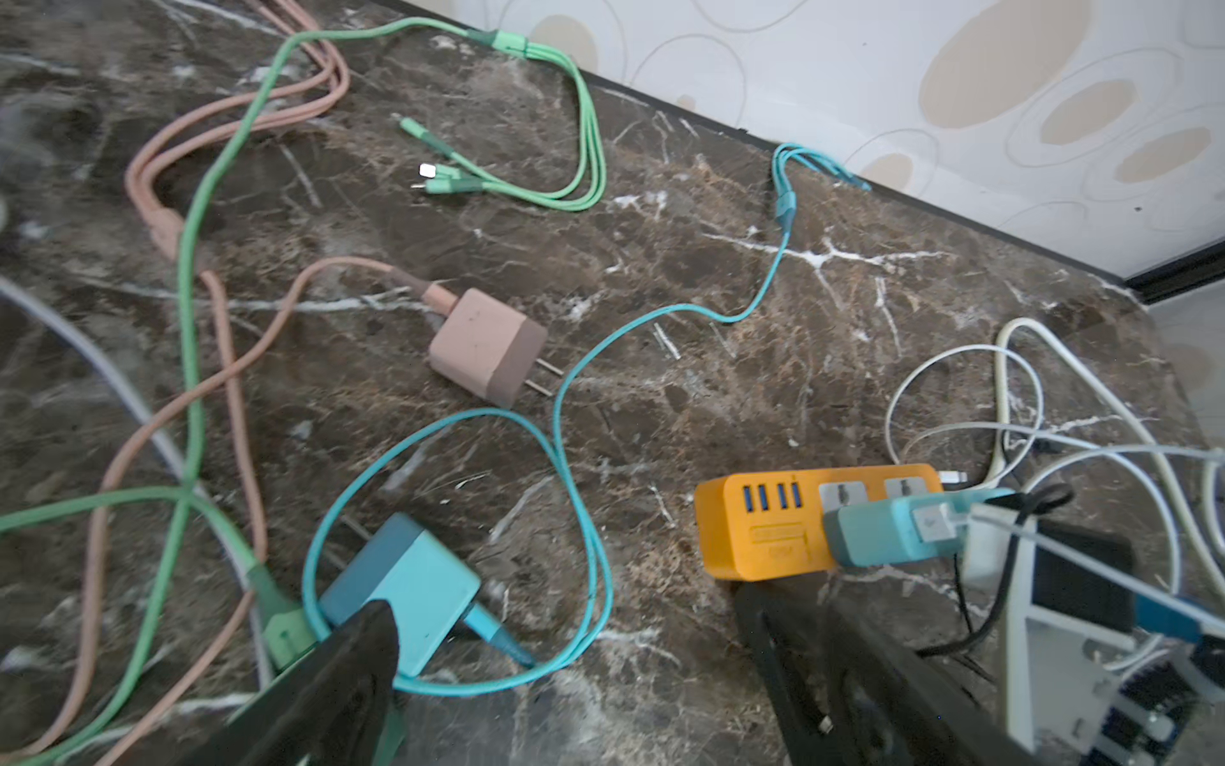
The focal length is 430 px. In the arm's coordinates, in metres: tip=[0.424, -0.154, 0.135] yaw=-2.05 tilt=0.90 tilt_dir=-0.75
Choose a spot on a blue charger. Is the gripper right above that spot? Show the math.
Blue charger: pixel (404, 583)
Going straight down, the gripper lands at: (518, 601)
Offset right in the image ~ -0.048 m
Offset up in the image ~ 0.009 m
Image right, in the arm's axes = (cos(yaw), sin(yaw)) = (cos(-2.05), sin(-2.05)) = (-0.461, -0.887)
Image up, in the arm's axes = (-sin(yaw), cos(yaw)) = (0.887, -0.461)
Move = offset right * image right + offset up * image up = -0.048 * (-0.461, -0.887) + 0.009 * (0.887, -0.461) = (0.030, 0.038) m
Target = tip + move = (0.424, -0.154) + (0.030, 0.038) = (0.454, -0.116) m
Distance to move = sqrt(0.030**2 + 0.038**2) = 0.048 m
Lined up (within 0.02 m)? 0.048 >= 0.02, so no
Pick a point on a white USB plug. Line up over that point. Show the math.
White USB plug: pixel (932, 524)
Going straight down, the gripper lands at: (518, 601)
Offset right in the image ~ 0.163 m
Offset up in the image ~ 0.028 m
Image right, in the arm's axes = (cos(yaw), sin(yaw)) = (cos(-2.05), sin(-2.05)) = (-0.461, -0.887)
Image up, in the arm's axes = (-sin(yaw), cos(yaw)) = (0.887, -0.461)
Move = offset right * image right + offset up * image up = 0.163 * (-0.461, -0.887) + 0.028 * (0.887, -0.461) = (-0.050, -0.157) m
Target = tip + move = (0.424, -0.154) + (-0.050, -0.157) = (0.374, -0.311) m
Distance to move = sqrt((-0.050)**2 + (-0.157)**2) = 0.165 m
Lined up before moving (within 0.02 m)? 0.165 >= 0.02, so no
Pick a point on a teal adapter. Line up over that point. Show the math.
Teal adapter: pixel (889, 530)
Going straight down, the gripper lands at: (518, 601)
Offset right in the image ~ 0.152 m
Offset up in the image ~ 0.027 m
Image right, in the arm's axes = (cos(yaw), sin(yaw)) = (cos(-2.05), sin(-2.05)) = (-0.461, -0.887)
Image up, in the arm's axes = (-sin(yaw), cos(yaw)) = (0.887, -0.461)
Move = offset right * image right + offset up * image up = 0.152 * (-0.461, -0.887) + 0.027 * (0.887, -0.461) = (-0.046, -0.147) m
Target = tip + move = (0.424, -0.154) + (-0.046, -0.147) = (0.378, -0.301) m
Distance to move = sqrt((-0.046)**2 + (-0.147)**2) = 0.154 m
Lined up before moving (within 0.02 m)? 0.154 >= 0.02, so no
